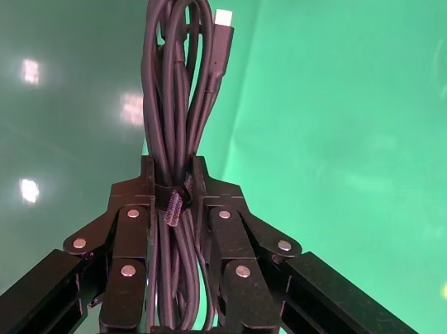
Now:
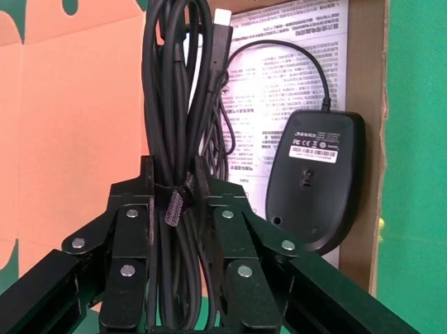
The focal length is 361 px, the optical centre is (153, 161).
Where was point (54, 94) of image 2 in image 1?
out of view
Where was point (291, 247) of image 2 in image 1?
on the gripper
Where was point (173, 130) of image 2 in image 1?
moved
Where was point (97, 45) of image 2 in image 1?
out of view
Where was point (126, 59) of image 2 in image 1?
out of view
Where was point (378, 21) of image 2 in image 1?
out of view
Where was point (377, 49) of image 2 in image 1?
out of view
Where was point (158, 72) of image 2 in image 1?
moved
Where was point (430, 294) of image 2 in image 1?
out of view
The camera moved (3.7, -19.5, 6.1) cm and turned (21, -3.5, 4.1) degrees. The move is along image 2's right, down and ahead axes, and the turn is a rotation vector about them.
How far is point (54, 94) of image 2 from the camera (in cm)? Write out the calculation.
In image 1: out of view, so can't triangulate
Depth by eye ≈ 39.7 cm
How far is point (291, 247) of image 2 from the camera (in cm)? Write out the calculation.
In image 1: it moves with the camera, so can't triangulate
Depth by eye ≈ 10.7 cm
